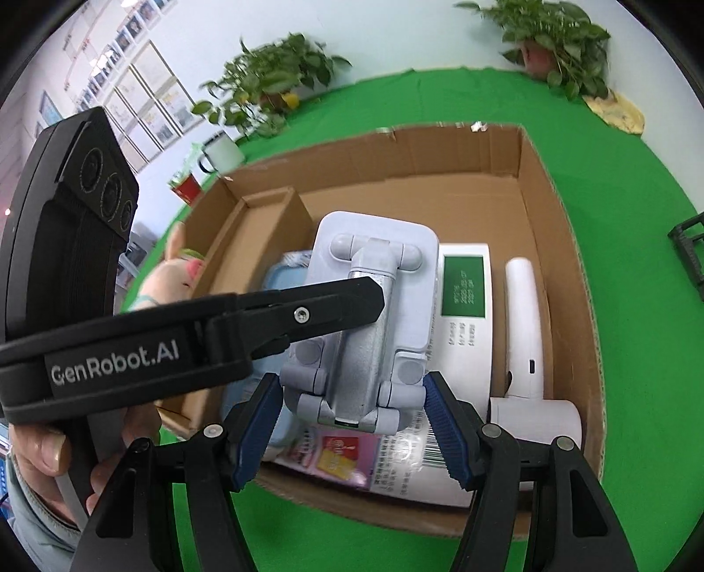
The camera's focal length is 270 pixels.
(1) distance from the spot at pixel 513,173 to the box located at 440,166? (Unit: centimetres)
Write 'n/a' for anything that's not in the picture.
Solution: 9.2 cm
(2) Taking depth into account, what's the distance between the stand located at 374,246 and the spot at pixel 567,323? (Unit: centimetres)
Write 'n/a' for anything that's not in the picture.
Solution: 14.2 cm
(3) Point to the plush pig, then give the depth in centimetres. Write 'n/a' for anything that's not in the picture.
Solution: 180,268, 25.1 cm
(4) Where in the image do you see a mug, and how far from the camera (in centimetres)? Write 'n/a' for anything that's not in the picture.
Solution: 222,154, 55.7 cm
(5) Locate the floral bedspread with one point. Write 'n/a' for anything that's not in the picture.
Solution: n/a
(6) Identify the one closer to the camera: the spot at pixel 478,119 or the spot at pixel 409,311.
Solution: the spot at pixel 409,311
